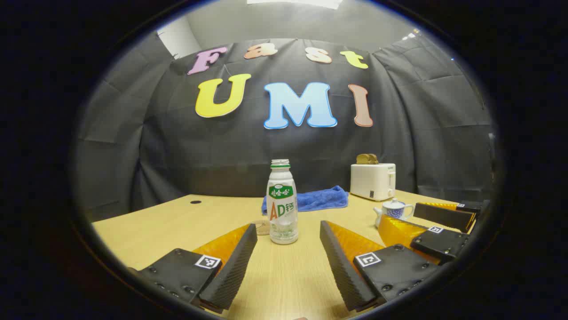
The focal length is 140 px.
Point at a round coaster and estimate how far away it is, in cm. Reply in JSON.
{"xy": [263, 223], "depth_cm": 39.8}
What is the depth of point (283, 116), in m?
0.70
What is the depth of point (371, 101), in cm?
73.9
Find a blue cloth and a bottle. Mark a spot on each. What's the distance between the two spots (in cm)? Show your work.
Blue cloth: at (330, 198), depth: about 55.4 cm
Bottle: at (281, 188), depth: about 27.9 cm
Difference across the image: about 21.8 cm
Depth difference = 55.4 - 27.9 = 27.5 cm
Total distance = sqrt(difference across the image^2 + depth difference^2) = sqrt(21.8^2 + 27.5^2) = 35.1 cm
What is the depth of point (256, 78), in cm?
68.0
